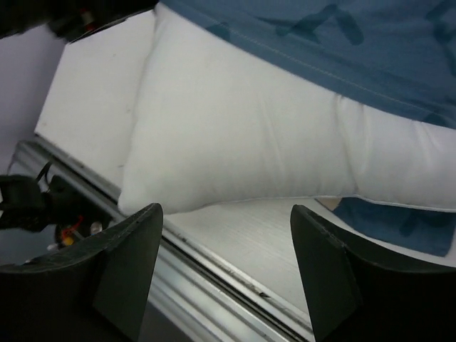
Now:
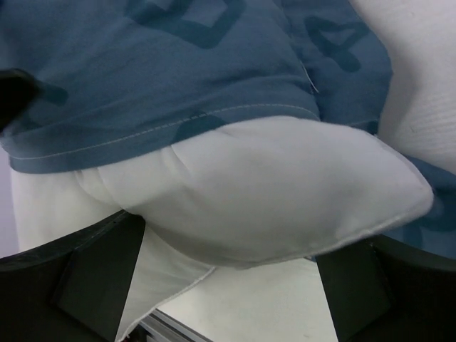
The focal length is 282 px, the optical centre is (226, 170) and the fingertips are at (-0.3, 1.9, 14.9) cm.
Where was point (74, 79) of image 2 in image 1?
[374, 35]
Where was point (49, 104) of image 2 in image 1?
[343, 36]
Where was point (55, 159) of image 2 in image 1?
[325, 76]
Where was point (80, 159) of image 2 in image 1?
[351, 90]
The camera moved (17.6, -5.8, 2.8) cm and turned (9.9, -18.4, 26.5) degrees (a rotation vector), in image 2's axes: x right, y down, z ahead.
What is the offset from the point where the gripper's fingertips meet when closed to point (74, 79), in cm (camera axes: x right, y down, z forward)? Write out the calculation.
Match in image 1: (374, 35)
Lens distortion: small
Corrected for the turn = (374, 35) rotated by (-9.9, 18.4, -26.5) degrees = (409, -8)
Parallax in x = 409 - 74 = 335 px
Pixels from centre = 409 - 226 = 183 px
Depth = (focal length * move right - pixels from centre * move ahead) / parallax = (282 * 17.6 - 183 * 2.8) / 335 = (4963.2 - 512.4) / 335 = 4450.8 / 335 = 13.3 cm
Right of the camera = (x - centre x) * depth / focal length = (74 - 226) * 13.3 / 282 = -7.2 cm
Down from the camera = (y - centre y) * depth / focal length = (79 - 170) * 13.3 / 282 = -4.3 cm
From the fingertips = (right, down, depth) - fingertips = (-7.2, -4.3, 13.3) - (-0.3, 1.9, 14.9) = (-6.9, -6.2, -1.6) cm
Is that point where the fingertips would close? no
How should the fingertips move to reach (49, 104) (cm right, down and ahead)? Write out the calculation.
Match in image 1: (343, 36)
Lens distortion: small
Corrected for the turn = (343, 36) rotated by (-9.9, 18.4, -26.5) degrees = (376, 14)
Parallax in x = 376 - 49 = 327 px
Pixels from centre = 376 - 226 = 150 px
Depth = (focal length * move right - pixels from centre * move ahead) / parallax = (282 * 17.6 - 150 * 2.8) / 327 = (4963.2 - 420) / 327 = 4543.2 / 327 = 13.9 cm
Right of the camera ≈ -8.9 cm
Down from the camera ≈ -3.3 cm
From the fingertips = (right, down, depth) - fingertips = (-8.9, -3.3, 13.9) - (-0.3, 1.9, 14.9) = (-8.6, -5.2, -1.0) cm
Is that point where the fingertips would close? no
